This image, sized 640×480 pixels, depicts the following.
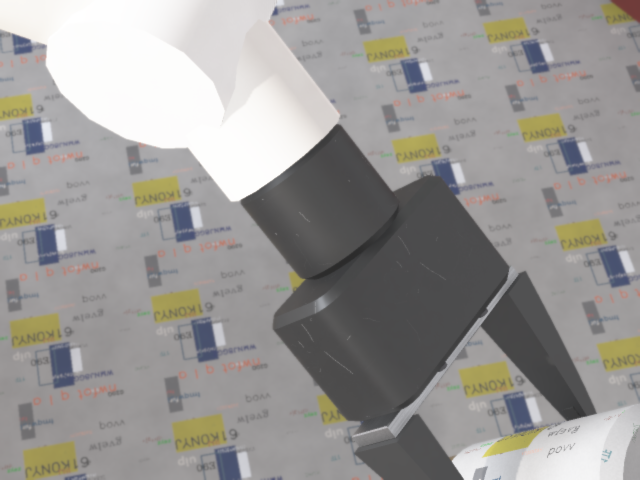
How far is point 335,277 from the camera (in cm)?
51.6

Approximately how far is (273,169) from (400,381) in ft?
0.299

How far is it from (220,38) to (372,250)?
0.098 meters

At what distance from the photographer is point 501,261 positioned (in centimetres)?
55.9

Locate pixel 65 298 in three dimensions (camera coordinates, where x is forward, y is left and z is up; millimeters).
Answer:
(1780, 328, -75)

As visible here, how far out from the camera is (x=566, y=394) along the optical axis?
584 millimetres

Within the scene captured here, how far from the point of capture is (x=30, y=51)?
78.62 inches

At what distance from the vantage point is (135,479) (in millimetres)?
1649

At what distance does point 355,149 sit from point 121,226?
1.341 m

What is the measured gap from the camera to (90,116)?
1.730ft

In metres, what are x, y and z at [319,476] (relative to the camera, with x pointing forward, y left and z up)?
(1.653, 0.001, -0.283)

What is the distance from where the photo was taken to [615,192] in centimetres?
187.6

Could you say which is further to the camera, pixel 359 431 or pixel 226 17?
pixel 359 431

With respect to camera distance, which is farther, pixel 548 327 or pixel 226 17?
pixel 548 327

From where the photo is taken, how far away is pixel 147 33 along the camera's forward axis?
473 millimetres

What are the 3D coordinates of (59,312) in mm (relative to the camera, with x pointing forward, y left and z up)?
(1769, 334, -93)

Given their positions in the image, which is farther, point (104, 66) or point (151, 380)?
point (151, 380)

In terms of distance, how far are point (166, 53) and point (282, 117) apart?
2.05 inches

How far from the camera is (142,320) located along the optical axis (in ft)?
5.787

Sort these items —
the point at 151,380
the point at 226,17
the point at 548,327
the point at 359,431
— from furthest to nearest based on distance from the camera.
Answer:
the point at 151,380, the point at 548,327, the point at 359,431, the point at 226,17

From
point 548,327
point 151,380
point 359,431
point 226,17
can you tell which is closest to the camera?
point 226,17

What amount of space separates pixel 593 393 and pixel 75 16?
4.366 ft

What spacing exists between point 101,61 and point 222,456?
1216 mm
